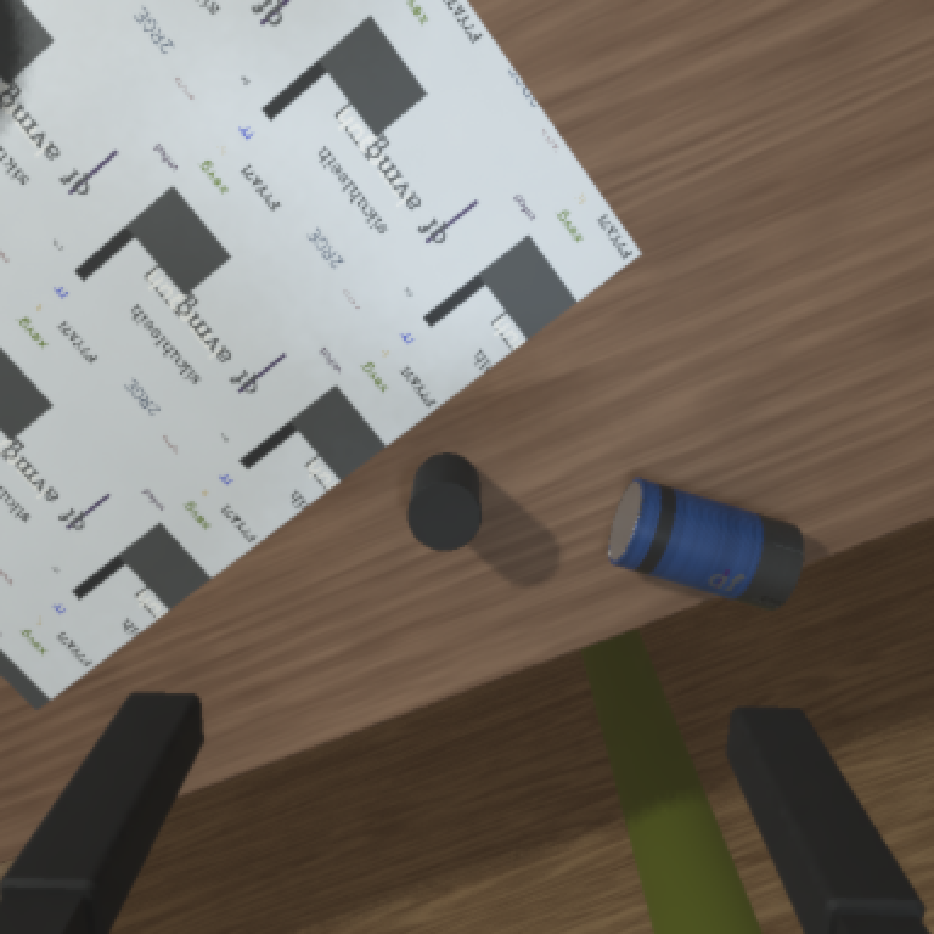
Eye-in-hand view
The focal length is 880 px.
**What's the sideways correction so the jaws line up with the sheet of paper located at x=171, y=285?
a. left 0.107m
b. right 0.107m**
a

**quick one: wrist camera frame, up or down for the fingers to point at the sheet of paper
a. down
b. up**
b

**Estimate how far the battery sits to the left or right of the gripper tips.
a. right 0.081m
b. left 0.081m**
a

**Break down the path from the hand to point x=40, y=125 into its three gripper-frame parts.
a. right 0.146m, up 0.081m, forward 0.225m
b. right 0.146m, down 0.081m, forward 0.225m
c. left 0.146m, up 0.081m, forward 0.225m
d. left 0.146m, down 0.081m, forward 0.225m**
c

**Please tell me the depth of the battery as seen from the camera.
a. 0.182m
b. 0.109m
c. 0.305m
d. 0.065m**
c

